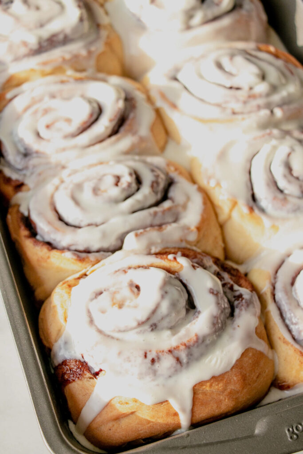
<question>Does the cinnamon roll @ x=155, y=344 fit in 4.3 cm of space side to side? True or false?</question>
<answer>False</answer>
<question>How far is the cinnamon roll @ x=155, y=344 from where the picture was taken?</question>
<answer>29.5 cm</answer>
